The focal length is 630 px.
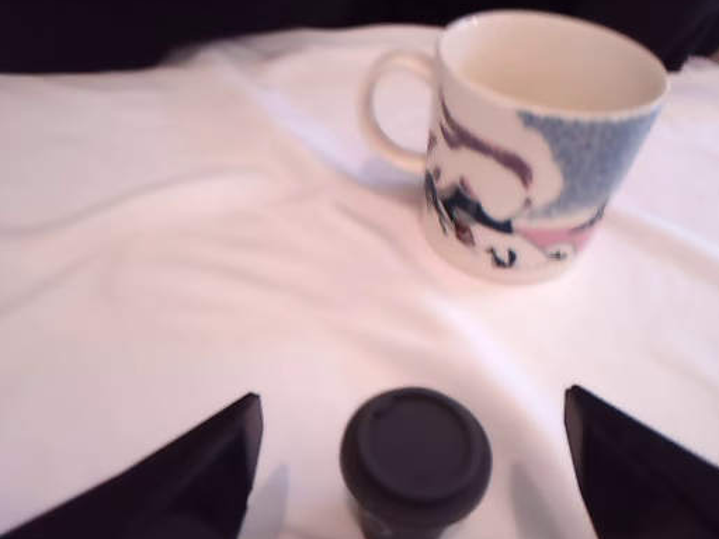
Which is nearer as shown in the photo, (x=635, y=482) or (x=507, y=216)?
(x=635, y=482)

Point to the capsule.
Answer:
(414, 472)

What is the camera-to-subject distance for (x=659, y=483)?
0.091 m

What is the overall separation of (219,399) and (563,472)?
0.321ft

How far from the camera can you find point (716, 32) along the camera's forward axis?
448mm

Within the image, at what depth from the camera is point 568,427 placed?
0.424 feet

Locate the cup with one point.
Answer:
(528, 149)

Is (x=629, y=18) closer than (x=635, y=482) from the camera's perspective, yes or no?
No

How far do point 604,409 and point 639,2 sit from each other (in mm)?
399

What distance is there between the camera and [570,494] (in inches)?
6.62

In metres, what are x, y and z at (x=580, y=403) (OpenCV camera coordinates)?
(0.042, 0.026, 0.120)

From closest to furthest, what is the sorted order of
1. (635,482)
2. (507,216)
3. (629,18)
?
(635,482)
(507,216)
(629,18)

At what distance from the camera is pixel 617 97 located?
227mm

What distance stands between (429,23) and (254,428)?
1.223 ft

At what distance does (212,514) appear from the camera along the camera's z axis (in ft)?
0.353

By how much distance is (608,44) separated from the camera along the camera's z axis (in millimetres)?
227

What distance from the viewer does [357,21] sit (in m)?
0.417

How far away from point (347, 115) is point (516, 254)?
0.136 metres

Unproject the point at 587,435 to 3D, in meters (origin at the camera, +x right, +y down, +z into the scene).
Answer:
(0.041, 0.030, 0.115)
